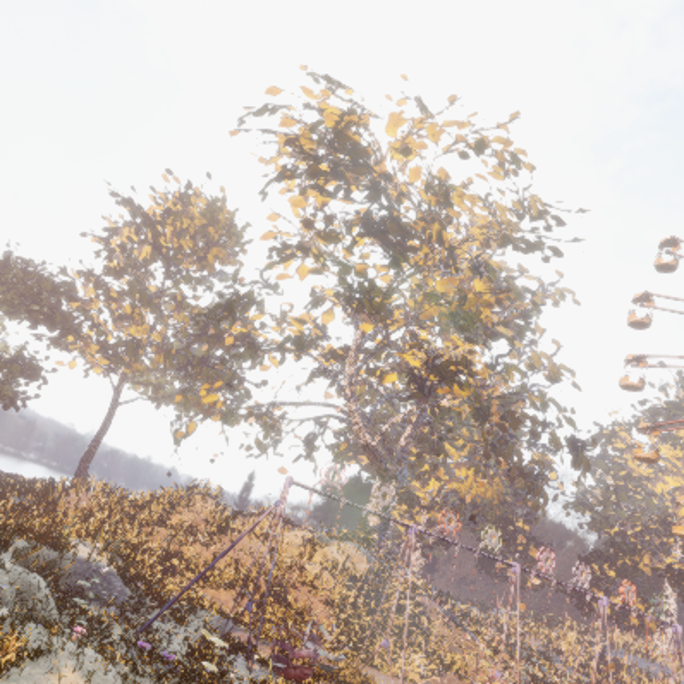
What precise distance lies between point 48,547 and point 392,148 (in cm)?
2380

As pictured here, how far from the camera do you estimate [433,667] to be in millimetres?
27264

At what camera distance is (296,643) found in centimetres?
2340

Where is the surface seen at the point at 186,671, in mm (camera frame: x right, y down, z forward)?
(-4187, 8730, 14180)

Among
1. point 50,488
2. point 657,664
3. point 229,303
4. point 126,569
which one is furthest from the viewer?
point 657,664

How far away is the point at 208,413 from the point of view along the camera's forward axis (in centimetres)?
3284

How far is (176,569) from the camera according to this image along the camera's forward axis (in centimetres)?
2935

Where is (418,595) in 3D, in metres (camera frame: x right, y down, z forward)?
(4.38, 15.16, 33.37)

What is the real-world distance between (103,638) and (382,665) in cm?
1496

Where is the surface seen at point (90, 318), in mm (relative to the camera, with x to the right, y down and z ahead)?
(-22713, -2108, 47256)

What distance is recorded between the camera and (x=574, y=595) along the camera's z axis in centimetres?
5634

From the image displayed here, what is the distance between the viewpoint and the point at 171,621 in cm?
1984

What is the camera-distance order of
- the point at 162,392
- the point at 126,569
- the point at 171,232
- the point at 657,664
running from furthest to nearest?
the point at 657,664 → the point at 162,392 → the point at 171,232 → the point at 126,569

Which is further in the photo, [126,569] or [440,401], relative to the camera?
[440,401]

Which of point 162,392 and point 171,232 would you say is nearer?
point 171,232

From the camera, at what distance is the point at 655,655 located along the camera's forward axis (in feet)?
223

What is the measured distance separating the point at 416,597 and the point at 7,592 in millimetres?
23633

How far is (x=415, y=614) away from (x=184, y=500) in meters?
14.7

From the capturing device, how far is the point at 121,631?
1637cm

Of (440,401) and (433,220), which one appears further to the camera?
(440,401)

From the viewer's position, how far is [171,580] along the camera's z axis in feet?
81.8

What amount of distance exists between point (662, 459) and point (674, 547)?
13238 millimetres

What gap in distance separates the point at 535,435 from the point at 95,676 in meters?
35.0
